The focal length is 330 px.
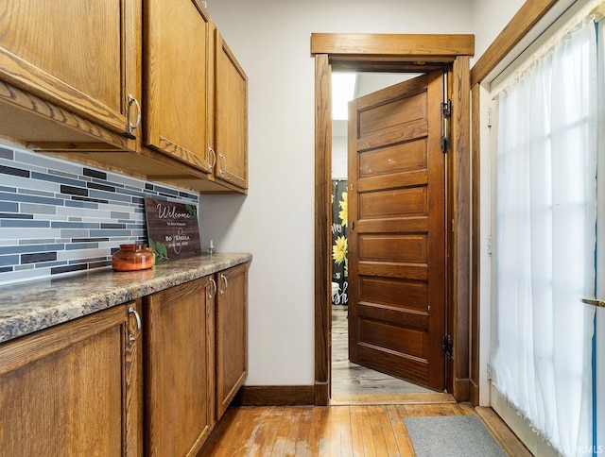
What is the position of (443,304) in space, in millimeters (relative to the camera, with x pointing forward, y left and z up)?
(2242, -967, -521)

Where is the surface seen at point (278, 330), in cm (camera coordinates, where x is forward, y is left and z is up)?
(213, 16, -67)

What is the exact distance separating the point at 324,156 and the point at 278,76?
0.61 m

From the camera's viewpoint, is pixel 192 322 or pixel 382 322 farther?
pixel 382 322

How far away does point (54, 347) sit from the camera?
65 centimetres

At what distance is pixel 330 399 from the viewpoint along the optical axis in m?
2.14

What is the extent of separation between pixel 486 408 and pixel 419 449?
63 cm

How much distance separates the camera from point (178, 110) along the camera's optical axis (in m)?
1.29

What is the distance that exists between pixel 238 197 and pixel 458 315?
1625 millimetres

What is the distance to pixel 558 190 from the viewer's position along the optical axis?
4.25ft

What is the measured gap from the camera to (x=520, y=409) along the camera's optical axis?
1.59 meters

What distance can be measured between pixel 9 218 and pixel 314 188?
1.52 m

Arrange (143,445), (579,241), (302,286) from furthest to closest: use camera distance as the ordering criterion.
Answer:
(302,286), (579,241), (143,445)

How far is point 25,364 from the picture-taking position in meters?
0.59

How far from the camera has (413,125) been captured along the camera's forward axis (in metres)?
2.40

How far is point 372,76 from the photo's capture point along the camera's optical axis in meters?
3.45

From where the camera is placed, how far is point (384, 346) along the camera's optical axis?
255 centimetres

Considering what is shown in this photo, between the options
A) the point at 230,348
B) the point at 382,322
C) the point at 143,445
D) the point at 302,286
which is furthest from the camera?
the point at 382,322

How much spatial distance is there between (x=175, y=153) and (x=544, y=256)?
1.59m

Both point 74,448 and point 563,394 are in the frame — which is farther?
point 563,394

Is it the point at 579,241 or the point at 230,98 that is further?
the point at 230,98

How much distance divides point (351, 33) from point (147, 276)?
6.38ft

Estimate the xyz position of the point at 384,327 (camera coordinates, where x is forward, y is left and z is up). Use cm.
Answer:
(255, -64, -77)
